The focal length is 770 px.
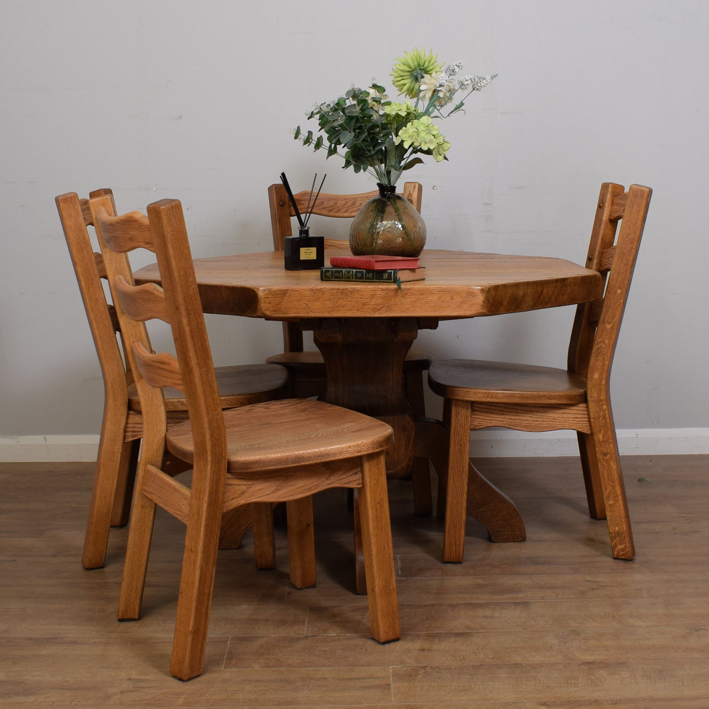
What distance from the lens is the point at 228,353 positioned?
3.01 meters

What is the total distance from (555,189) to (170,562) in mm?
1883

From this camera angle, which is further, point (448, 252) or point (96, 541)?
point (448, 252)

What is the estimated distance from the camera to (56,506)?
2.54 meters

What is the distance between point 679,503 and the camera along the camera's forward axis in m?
2.50

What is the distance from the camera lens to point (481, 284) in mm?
1584

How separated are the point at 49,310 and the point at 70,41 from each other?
0.99 metres

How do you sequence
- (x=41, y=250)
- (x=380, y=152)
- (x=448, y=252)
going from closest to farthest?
(x=380, y=152) < (x=448, y=252) < (x=41, y=250)

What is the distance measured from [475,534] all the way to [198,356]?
47.5 inches

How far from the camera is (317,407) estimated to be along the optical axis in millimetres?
1801

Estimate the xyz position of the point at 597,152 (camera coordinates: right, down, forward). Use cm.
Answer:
(90, -75, 286)

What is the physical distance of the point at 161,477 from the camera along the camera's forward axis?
1615mm

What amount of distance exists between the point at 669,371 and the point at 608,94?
1072 mm

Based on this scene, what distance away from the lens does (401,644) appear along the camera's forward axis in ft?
5.41

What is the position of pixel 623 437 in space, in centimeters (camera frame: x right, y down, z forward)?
(106, 33, 303)

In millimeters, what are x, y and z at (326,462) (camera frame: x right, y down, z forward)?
(-57, 215, 1537)

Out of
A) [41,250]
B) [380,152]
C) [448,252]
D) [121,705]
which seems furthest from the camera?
[41,250]

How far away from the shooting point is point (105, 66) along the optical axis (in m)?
2.82

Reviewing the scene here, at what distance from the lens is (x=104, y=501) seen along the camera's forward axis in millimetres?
2027

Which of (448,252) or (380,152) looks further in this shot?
(448,252)

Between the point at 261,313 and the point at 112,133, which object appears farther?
the point at 112,133

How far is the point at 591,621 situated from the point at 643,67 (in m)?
2.02

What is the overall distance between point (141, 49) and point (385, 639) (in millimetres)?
2231
